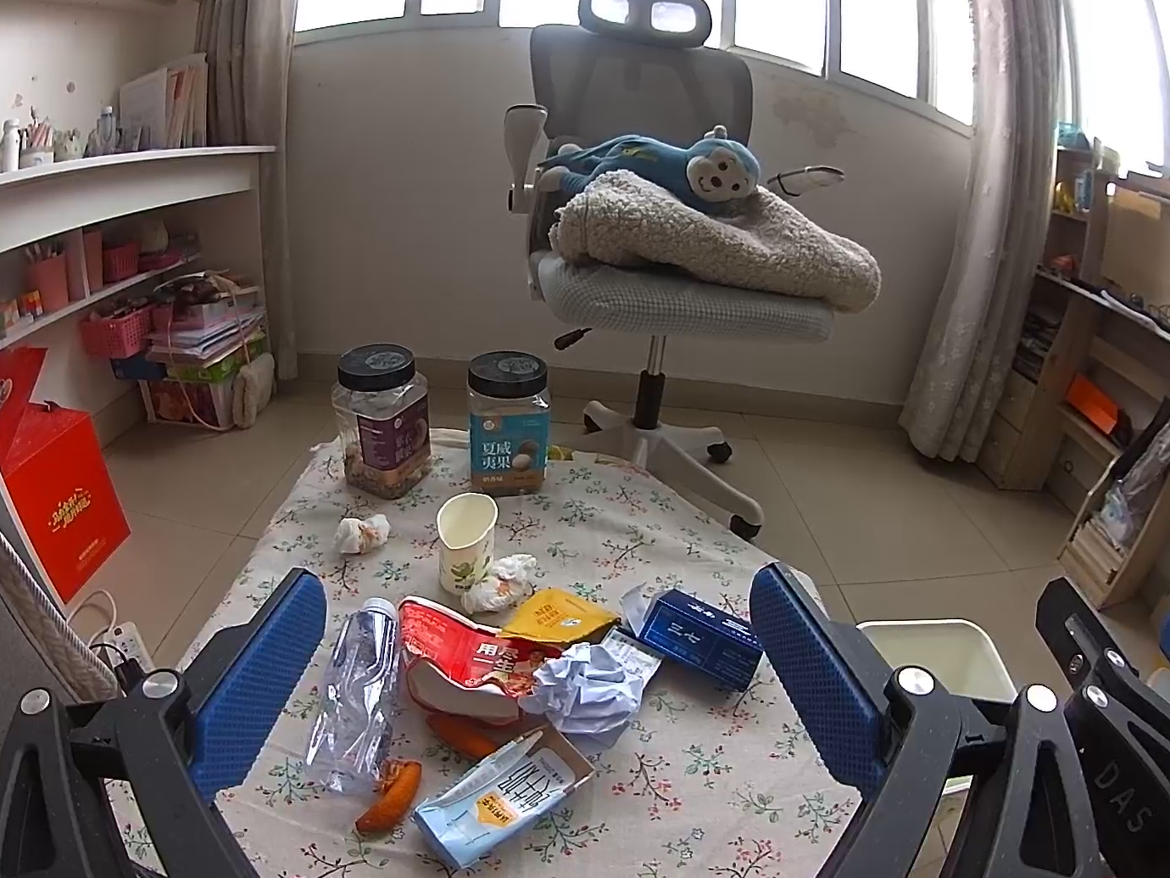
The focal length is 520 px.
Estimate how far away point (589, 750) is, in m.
0.323
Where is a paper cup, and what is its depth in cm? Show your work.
Location: (465, 522)
Edge pixels: (467, 493), (467, 589)
Span in pixels = 589 − 493 = 96 px
Physical span ≈ 9.4 cm
Depth = focal length × physical span ÷ span in pixels = 520 × 9.4 ÷ 96 = 50.9 cm
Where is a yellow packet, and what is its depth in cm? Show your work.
Location: (559, 617)
Edge pixels: (517, 608), (609, 628)
Span in pixels = √((609 − 517)² + (628 − 608)²) = 94 px
Physical span ≈ 8.1 cm
Depth = focal length × physical span ÷ span in pixels = 520 × 8.1 ÷ 94 = 44.8 cm
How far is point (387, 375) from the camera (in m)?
0.558
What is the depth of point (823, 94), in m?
1.095
